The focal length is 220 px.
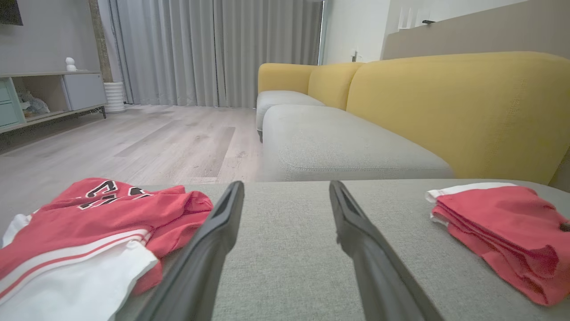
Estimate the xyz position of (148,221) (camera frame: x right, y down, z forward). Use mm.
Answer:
(-144, 53, 226)

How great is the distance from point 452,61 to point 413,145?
337mm

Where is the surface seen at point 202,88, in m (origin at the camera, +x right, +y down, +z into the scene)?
(-1.253, -1.255, 3.288)

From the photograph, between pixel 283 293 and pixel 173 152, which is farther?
pixel 173 152

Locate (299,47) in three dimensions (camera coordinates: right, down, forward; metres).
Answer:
(0.208, -1.863, 3.269)

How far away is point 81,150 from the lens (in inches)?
57.63

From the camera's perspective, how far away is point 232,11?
297.9cm

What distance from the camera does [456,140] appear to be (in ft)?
2.288

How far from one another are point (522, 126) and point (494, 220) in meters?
0.563

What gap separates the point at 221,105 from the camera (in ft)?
11.239

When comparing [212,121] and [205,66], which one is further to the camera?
[205,66]

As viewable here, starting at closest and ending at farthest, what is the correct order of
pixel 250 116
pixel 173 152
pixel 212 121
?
pixel 173 152
pixel 212 121
pixel 250 116

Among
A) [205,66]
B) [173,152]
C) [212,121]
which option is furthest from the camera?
[205,66]

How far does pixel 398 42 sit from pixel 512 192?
1.642 metres

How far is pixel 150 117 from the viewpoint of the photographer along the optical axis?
8.199 ft

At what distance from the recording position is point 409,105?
92.7 centimetres

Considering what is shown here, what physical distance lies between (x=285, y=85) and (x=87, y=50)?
7.683 ft

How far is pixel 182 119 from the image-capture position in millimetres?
2467

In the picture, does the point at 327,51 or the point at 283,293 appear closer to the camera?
the point at 283,293

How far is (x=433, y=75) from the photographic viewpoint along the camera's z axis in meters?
0.816

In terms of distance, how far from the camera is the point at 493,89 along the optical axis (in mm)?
591

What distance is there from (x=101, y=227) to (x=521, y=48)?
4.306 feet

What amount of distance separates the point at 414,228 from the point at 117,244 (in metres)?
0.331
